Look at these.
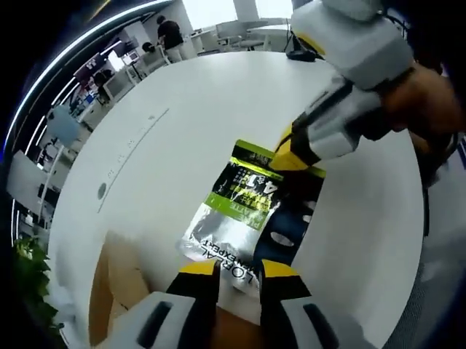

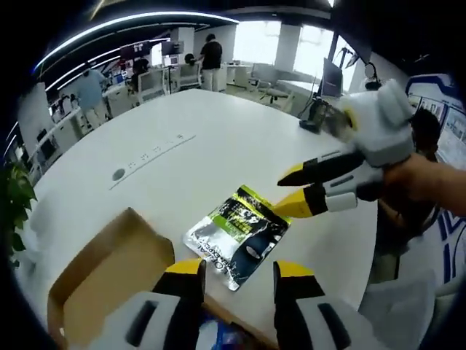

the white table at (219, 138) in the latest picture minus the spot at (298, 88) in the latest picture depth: -112.7 centimeters
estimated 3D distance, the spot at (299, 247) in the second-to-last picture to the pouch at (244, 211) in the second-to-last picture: 7.1 centimeters
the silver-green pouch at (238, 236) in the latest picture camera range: 23.9 centimeters
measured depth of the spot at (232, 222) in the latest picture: 25.4 centimeters
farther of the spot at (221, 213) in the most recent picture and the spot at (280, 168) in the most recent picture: the spot at (280, 168) in the most recent picture
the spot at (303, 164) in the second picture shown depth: 19.7 centimeters
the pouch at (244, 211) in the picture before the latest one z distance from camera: 16.6 centimeters
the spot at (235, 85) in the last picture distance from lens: 363.8 centimeters
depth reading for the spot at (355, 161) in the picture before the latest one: 16.7 centimeters
